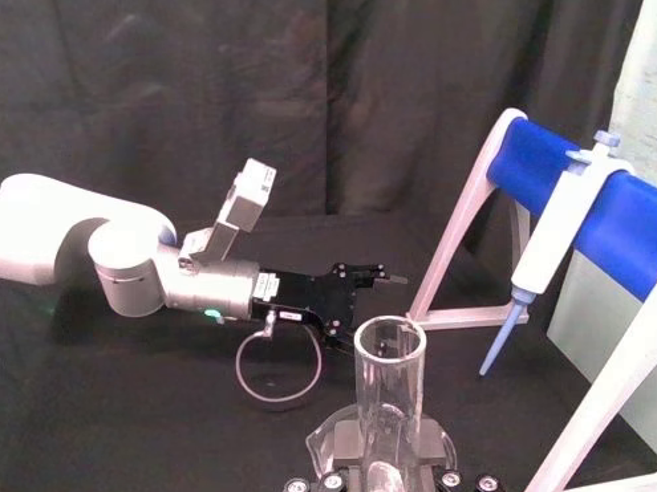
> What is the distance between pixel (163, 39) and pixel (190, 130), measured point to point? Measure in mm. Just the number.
135
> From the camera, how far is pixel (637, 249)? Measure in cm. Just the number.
36.4
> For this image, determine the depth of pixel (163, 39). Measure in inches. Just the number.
30.3
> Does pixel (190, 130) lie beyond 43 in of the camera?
No
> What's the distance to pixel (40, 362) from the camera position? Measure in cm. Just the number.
56.1
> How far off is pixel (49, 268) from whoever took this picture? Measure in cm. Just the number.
47.8
